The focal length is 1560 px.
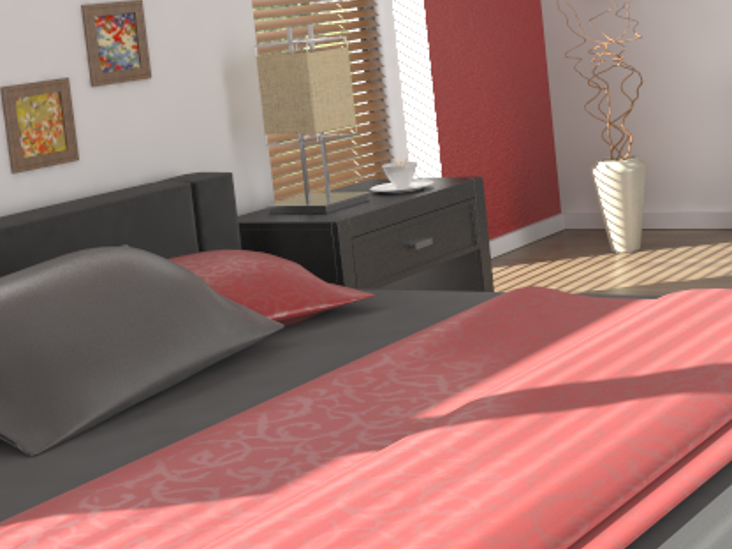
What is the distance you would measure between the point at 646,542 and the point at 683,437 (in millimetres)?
282

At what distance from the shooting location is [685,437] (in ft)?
6.98

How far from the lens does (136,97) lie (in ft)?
13.2

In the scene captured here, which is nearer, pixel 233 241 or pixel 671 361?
pixel 671 361

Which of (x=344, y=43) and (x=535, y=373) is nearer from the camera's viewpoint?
(x=535, y=373)

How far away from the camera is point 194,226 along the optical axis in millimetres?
3917

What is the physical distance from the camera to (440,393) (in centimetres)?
256

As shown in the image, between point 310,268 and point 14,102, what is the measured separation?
2.76ft

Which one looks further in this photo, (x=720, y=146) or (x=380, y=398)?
(x=720, y=146)

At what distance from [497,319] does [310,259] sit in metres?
1.12

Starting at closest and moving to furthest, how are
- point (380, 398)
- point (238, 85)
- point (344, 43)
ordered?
1. point (380, 398)
2. point (238, 85)
3. point (344, 43)

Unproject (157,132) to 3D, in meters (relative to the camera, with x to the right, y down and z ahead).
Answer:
(-0.53, -0.37, 4.07)

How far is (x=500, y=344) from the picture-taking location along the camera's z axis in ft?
9.29

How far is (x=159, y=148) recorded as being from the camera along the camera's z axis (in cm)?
408

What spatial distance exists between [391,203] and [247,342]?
118cm

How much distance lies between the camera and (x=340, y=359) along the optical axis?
299 centimetres

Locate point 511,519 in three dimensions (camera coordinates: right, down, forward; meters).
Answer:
(0.17, 0.29, 1.87)

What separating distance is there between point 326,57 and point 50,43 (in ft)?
2.41

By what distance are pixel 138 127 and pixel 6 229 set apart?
26.0 inches

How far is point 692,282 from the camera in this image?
4.75 meters

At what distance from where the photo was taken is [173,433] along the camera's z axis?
2.63m

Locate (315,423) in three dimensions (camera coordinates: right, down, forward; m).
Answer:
(-0.07, 0.23, 2.47)

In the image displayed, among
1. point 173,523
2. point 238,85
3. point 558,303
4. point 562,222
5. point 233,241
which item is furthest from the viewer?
point 562,222
